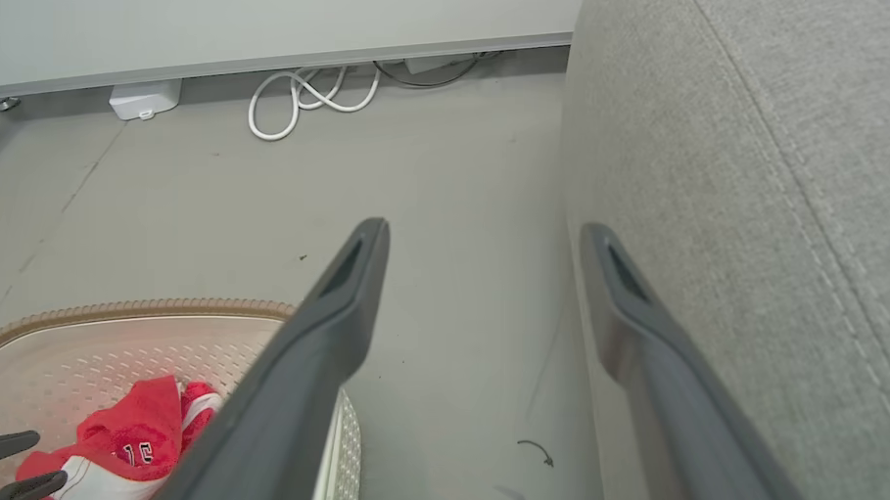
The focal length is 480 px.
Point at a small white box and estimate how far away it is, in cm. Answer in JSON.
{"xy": [145, 98], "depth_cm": 72.4}
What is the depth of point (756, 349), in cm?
13.7
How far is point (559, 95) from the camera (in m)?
0.713
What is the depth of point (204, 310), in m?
0.333
